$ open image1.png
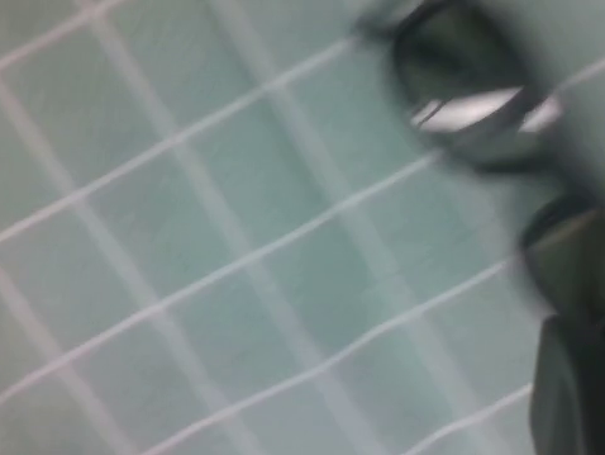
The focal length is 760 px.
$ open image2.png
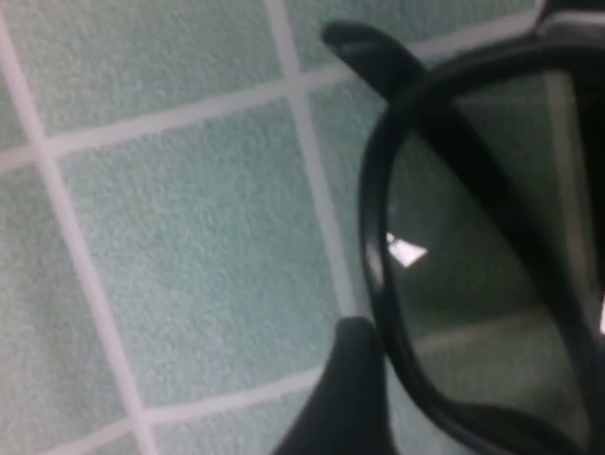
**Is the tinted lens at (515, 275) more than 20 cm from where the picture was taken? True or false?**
false

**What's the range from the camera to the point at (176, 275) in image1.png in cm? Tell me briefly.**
Approximately 26.2 cm.

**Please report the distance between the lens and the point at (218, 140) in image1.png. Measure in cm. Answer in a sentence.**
It's 25.2 cm away.

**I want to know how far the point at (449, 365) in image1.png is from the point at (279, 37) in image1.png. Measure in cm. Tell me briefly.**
~12.9 cm

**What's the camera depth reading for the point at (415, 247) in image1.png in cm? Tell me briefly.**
About 26.2 cm.

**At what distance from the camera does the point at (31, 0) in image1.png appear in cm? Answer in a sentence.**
I'd say 24.1 cm.

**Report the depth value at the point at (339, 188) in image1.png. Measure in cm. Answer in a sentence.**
The point at (339, 188) in image1.png sits about 25.6 cm away.

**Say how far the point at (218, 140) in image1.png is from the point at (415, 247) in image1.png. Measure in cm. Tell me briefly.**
About 7.7 cm, straight-line.

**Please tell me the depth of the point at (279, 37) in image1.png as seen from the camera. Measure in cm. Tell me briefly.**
Around 24.6 cm.

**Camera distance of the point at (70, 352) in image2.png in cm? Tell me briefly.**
Depth: 12.4 cm.

